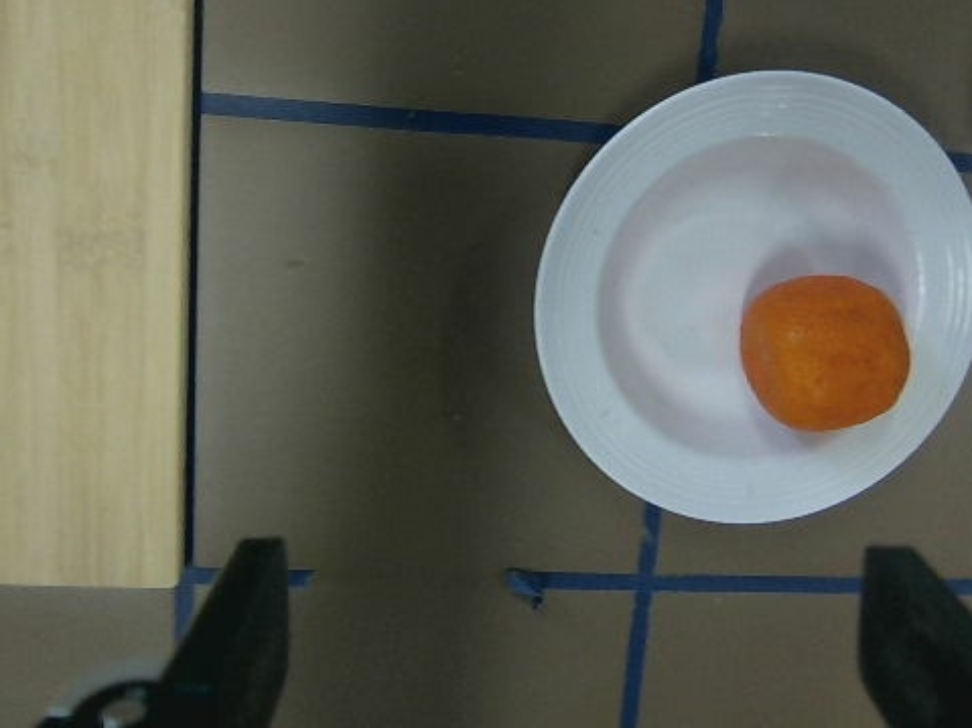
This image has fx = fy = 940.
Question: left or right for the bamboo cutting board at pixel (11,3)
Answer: left

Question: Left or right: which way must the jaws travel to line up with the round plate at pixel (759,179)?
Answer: right

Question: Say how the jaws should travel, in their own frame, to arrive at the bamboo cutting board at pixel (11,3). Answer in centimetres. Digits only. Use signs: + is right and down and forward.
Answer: -21.9, -13.3, 25.8

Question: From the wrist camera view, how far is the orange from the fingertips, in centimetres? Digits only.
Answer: 30.1

